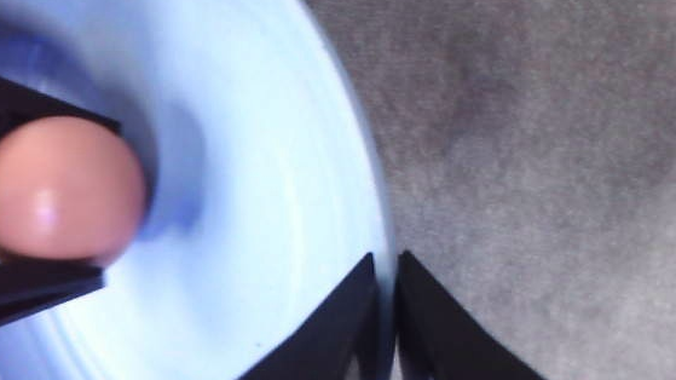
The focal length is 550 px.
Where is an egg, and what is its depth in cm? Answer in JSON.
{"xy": [68, 193], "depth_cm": 15.2}
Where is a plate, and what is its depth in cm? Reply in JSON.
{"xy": [140, 11], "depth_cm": 16.2}
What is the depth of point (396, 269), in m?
0.11
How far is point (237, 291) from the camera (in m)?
0.16
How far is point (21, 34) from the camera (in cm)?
18.0
